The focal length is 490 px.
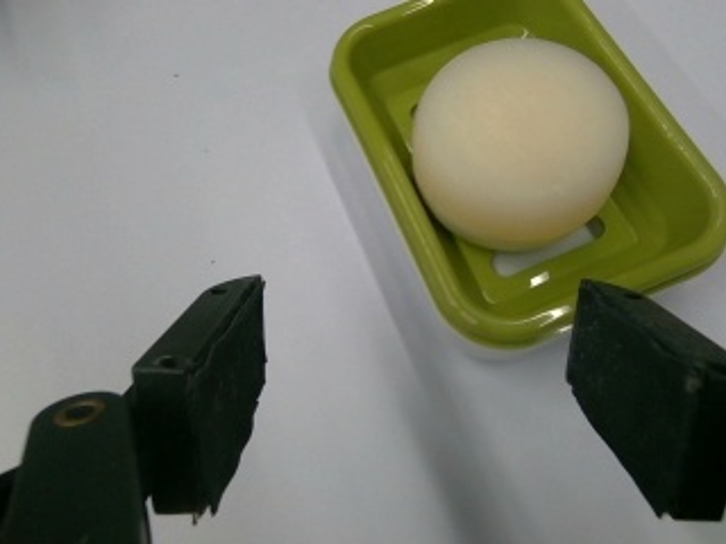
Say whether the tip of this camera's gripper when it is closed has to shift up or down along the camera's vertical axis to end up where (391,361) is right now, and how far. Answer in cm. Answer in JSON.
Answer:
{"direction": "down", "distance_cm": 2.5}

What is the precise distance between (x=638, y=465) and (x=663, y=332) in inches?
0.84

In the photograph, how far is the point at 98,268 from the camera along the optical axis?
19.5 centimetres

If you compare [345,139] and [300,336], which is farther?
[345,139]

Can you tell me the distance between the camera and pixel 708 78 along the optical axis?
19.7cm

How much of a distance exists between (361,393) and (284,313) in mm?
40

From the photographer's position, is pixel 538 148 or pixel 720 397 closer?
pixel 720 397

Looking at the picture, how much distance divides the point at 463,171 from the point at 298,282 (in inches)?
2.96

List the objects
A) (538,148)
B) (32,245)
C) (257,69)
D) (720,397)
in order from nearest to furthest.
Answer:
(720,397) < (538,148) < (32,245) < (257,69)

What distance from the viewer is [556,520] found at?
0.488 feet

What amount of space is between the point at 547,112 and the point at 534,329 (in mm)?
63

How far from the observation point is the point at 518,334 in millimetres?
134

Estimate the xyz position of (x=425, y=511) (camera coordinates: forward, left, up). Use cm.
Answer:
(15.3, -2.0, -7.5)

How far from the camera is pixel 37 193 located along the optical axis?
211 mm

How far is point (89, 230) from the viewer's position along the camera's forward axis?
202mm

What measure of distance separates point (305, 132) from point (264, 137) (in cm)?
1.8

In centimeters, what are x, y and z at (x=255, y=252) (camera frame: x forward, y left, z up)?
(19.1, 4.1, 0.7)

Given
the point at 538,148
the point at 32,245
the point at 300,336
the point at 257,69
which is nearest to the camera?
the point at 538,148

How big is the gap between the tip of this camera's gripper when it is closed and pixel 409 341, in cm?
6.3

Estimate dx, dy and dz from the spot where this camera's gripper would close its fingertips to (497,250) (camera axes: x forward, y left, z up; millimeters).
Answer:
(51, -35, 14)

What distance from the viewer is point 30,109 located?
0.749ft

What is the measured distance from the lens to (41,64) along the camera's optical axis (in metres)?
0.238

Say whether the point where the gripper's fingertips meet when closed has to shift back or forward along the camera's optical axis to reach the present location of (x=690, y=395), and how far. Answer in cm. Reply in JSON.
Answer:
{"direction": "back", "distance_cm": 4.7}

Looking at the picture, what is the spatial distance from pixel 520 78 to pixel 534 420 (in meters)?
0.108

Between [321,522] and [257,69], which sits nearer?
[321,522]

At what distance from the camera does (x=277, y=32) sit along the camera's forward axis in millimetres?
229

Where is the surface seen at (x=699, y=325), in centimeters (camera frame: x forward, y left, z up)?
(16.4, -11.4, -1.8)
